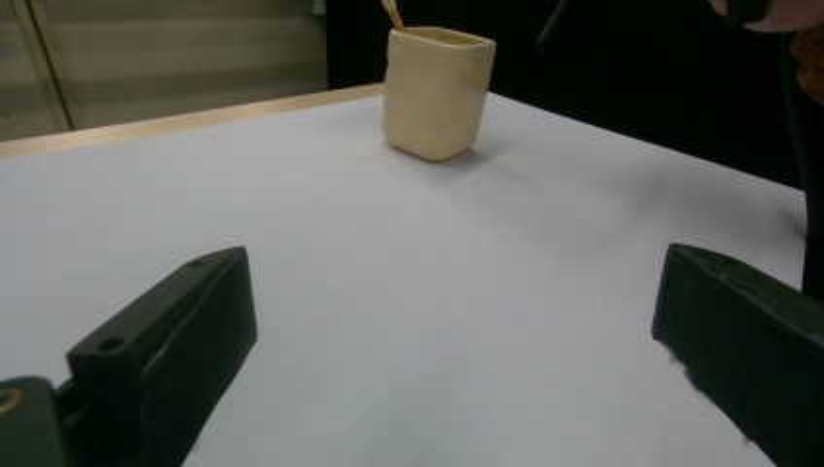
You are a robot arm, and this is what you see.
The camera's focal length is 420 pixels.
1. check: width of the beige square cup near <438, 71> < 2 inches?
No
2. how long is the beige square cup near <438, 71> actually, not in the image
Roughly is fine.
Approximately 5 inches.
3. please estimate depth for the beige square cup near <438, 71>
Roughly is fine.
Around 14 inches.
